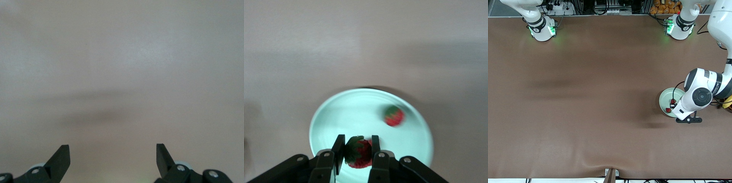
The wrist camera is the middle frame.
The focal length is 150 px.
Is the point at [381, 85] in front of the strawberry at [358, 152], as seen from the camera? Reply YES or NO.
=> NO
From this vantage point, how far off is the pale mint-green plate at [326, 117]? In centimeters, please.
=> 25.8 centimeters
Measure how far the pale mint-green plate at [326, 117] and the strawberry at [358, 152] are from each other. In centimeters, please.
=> 13.2 centimeters
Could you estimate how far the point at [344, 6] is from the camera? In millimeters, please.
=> 215 millimeters
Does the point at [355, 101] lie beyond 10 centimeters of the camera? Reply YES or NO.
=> YES
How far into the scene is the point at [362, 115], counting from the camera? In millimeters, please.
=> 253 millimeters
